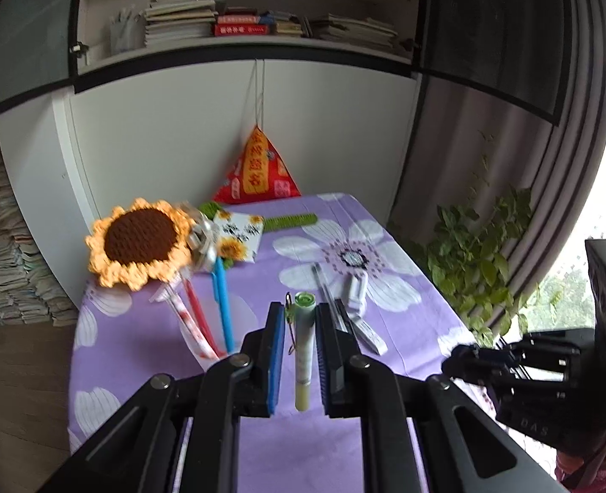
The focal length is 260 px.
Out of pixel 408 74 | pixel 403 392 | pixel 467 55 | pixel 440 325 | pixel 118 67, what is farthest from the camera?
pixel 408 74

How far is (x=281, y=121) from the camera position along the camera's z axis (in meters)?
0.661

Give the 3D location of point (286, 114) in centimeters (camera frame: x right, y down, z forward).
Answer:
(-4.5, -36.5, 65.0)

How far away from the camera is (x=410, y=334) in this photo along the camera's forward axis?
0.334 meters

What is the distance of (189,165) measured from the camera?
2.093 ft

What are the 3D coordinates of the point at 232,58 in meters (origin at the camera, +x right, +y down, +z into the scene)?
(-0.176, -0.470, 0.509)

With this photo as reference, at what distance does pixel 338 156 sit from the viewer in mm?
798

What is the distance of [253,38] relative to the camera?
49.0 cm

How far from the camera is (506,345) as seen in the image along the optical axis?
0.478 feet

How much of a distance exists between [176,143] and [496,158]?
0.899 metres

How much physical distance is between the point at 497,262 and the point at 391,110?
1.905 feet

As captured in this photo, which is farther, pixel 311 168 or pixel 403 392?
pixel 311 168

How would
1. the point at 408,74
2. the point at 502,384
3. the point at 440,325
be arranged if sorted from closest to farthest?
the point at 502,384, the point at 440,325, the point at 408,74

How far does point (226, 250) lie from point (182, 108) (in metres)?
0.416

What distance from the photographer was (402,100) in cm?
73.2

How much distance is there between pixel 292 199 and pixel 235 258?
0.772 ft

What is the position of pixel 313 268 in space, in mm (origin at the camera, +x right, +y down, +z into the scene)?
(17, 35, 425)

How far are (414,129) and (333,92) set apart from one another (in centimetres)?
38.5

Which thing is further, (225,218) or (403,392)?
(225,218)

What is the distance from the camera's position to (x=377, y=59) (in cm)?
63.1

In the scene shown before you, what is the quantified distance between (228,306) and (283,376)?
0.113 metres

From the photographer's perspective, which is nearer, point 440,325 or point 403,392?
point 403,392

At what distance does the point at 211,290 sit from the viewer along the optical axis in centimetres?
36.7
